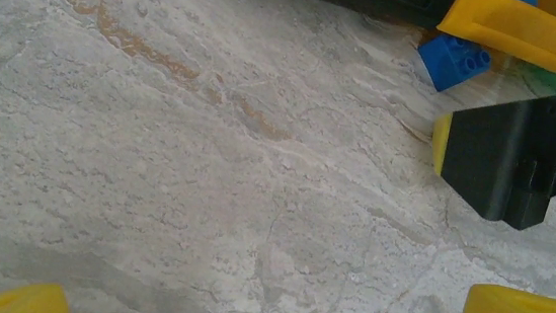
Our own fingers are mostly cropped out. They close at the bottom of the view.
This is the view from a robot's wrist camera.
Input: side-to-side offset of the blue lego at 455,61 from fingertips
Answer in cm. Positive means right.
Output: +11.5
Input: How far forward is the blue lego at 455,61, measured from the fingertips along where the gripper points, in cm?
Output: 17.3
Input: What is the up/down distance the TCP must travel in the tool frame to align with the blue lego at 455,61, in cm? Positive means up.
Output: +2.1
